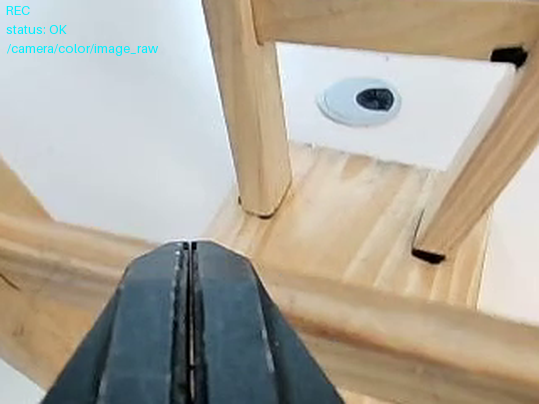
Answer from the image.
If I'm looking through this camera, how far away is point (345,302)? 9.8 cm.
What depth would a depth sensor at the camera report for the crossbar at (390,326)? 9.5 cm.
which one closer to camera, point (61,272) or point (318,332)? Point (318,332).
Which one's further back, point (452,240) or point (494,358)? Point (452,240).
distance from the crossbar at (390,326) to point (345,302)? 0.9 cm.
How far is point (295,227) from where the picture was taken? 29.6 cm.
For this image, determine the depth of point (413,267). 27.4 cm.
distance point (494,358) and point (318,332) 2.9 cm.
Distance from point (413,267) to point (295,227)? 6.5 cm.
